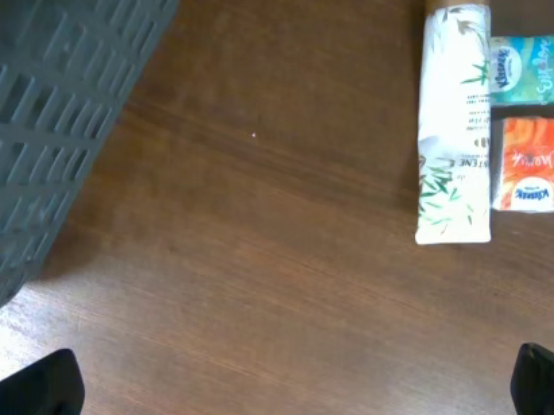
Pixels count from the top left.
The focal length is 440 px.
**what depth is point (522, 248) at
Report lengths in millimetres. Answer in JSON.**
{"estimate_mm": 366}

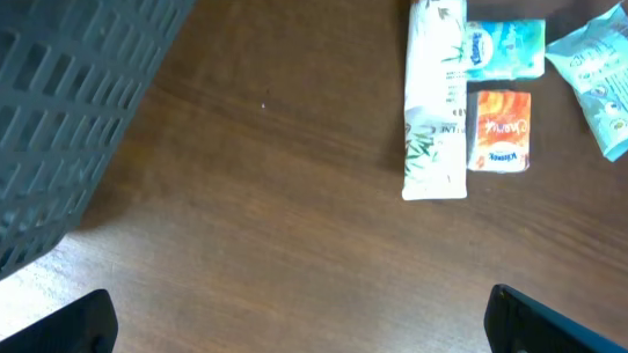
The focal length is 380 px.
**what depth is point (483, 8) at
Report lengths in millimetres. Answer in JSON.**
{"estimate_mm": 374}

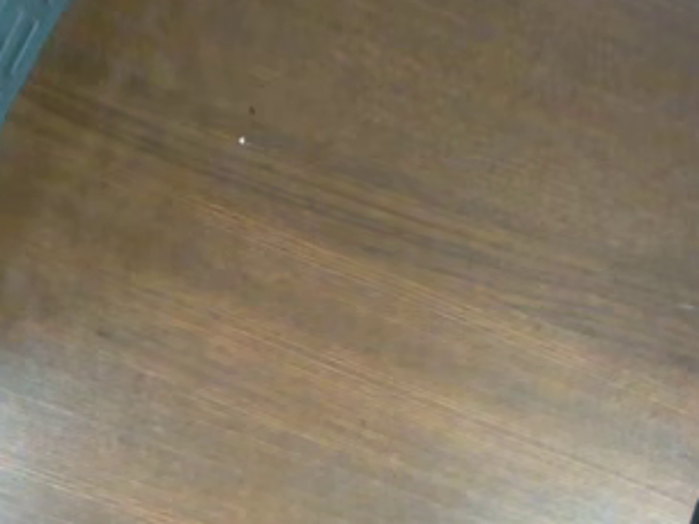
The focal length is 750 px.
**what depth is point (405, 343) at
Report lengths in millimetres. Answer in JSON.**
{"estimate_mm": 380}

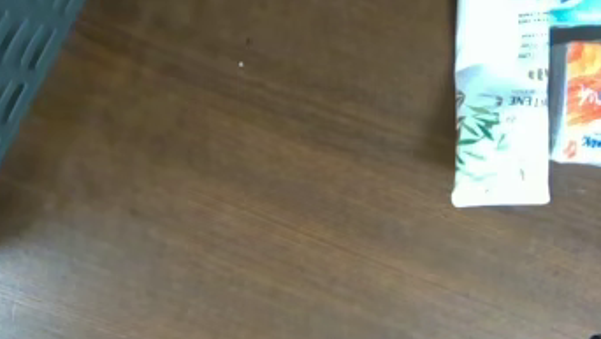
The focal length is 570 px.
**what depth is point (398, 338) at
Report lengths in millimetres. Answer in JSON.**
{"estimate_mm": 384}

